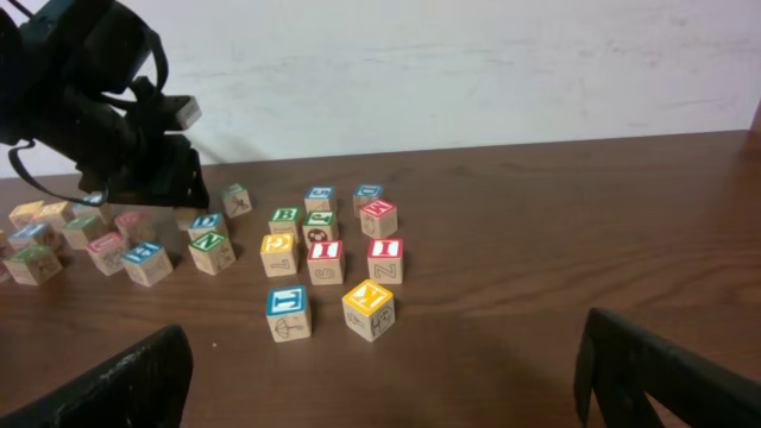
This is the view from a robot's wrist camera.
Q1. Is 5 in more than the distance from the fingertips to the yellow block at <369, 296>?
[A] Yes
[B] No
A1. B

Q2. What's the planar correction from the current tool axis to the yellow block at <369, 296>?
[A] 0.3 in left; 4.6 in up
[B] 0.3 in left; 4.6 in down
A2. B

